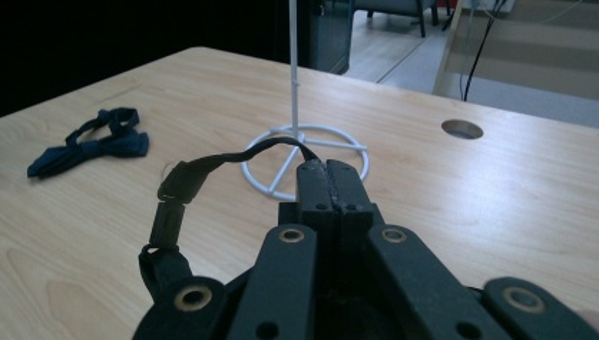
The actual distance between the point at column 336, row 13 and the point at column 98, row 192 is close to 1712 millimeters.
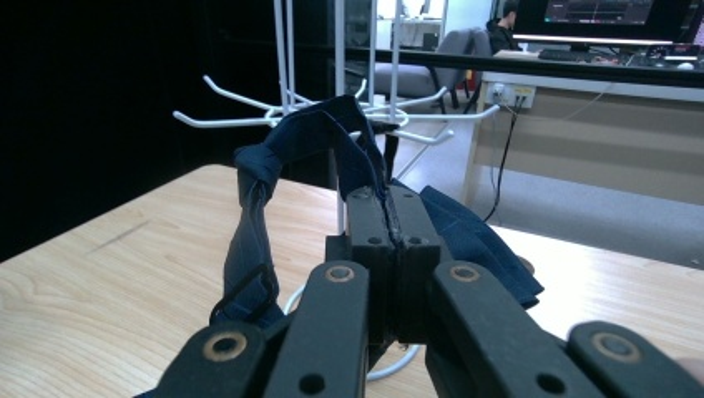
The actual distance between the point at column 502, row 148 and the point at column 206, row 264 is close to 1329 millimeters.
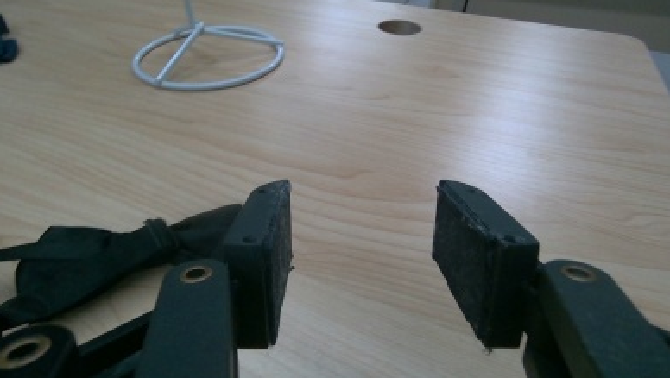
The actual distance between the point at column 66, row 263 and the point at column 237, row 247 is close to 132 millimeters.
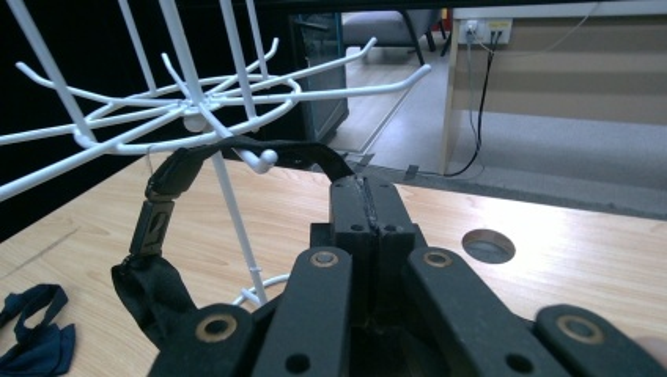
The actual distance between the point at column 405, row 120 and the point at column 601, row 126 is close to 1058 millimeters.
